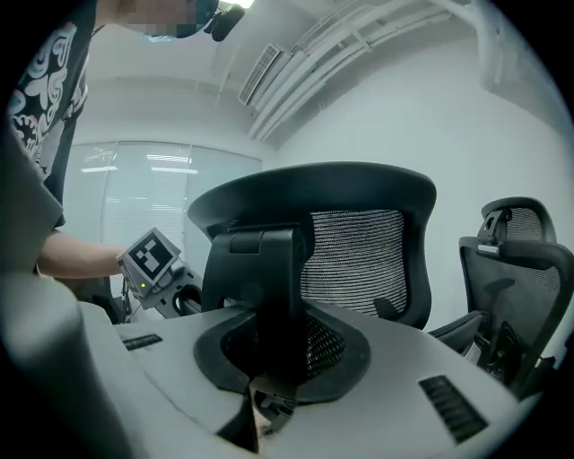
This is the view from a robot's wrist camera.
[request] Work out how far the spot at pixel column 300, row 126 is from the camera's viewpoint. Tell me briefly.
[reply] Looks like 1.72 metres.
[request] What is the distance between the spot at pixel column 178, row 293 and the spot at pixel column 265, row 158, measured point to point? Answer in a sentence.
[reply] It comes to 2.34 metres.
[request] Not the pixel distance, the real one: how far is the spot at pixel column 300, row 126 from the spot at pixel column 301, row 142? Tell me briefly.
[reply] 0.30 metres
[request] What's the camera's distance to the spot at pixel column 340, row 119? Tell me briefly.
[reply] Roughly 1.20 metres from the viewpoint.
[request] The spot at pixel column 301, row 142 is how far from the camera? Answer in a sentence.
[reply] It's roughly 1.72 metres from the lens.
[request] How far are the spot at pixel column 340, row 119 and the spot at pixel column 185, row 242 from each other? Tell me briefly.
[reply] 2.26 metres or so.
